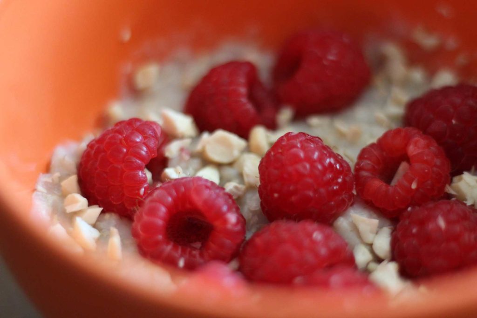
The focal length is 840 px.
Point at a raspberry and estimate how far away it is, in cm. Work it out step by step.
Position in the image: (292, 252)
Endpoints: (240, 259), (346, 244)
Span in the image = sqrt((346 - 240)^2 + (259 - 244)^2) = 107 px
Physical span: about 1.9 cm
Distance = focal length * physical span / span in the image = 840 * 1.9 / 107 = 14.9 cm
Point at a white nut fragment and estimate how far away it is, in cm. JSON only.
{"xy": [223, 147], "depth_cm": 18.4}
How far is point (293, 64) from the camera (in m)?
0.203
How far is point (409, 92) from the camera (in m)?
0.199
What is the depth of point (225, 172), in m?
0.182
